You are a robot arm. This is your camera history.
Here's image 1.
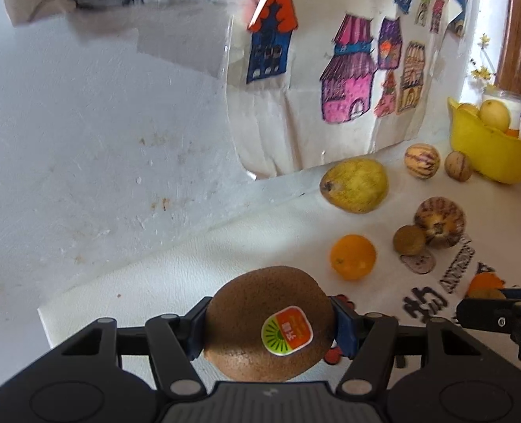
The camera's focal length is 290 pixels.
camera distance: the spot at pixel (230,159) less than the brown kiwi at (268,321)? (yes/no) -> No.
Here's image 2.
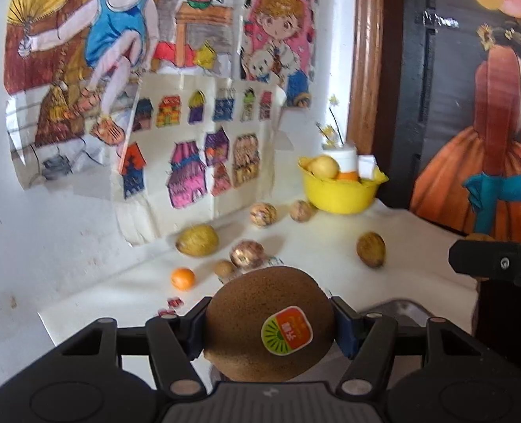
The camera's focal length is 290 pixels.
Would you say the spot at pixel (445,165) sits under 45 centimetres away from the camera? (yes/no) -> No.
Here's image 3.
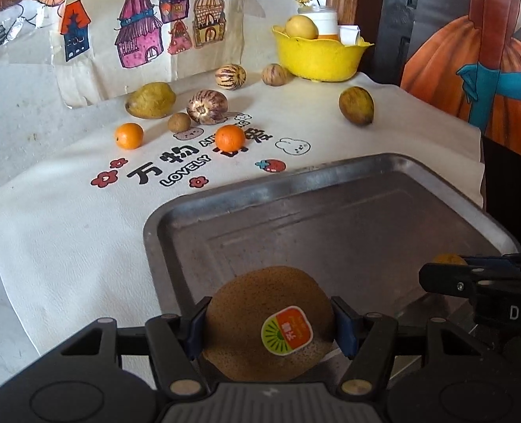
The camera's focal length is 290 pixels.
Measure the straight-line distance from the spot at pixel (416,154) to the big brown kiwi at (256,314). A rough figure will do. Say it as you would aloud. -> Thirty-four centimetres.
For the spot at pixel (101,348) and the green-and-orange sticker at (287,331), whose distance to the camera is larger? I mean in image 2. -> The green-and-orange sticker at (287,331).
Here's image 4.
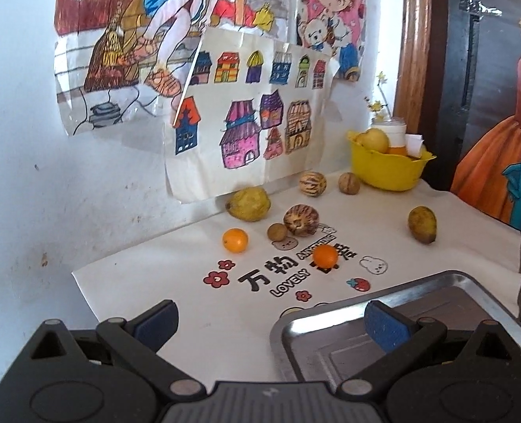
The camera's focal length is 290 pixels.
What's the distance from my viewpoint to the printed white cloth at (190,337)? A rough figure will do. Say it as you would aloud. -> Twenty-seven centimetres.
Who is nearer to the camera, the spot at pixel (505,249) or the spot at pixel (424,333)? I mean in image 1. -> The spot at pixel (424,333).
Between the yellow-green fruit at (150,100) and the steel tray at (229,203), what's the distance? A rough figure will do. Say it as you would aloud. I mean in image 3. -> Twenty-two centimetres.
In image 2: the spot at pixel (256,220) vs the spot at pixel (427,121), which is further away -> The spot at pixel (427,121).
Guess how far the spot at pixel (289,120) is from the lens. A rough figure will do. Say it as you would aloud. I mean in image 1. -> Twenty-three centimetres.
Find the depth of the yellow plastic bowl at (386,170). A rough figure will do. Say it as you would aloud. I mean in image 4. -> Fifty-eight centimetres.
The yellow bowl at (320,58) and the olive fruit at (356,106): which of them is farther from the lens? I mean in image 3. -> The yellow bowl.
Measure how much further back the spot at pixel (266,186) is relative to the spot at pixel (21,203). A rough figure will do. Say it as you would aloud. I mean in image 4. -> Twenty-nine centimetres.
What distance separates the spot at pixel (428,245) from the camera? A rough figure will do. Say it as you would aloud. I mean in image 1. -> Twenty-five centimetres.
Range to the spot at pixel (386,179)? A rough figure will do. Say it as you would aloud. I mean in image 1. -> Twenty-six centimetres.
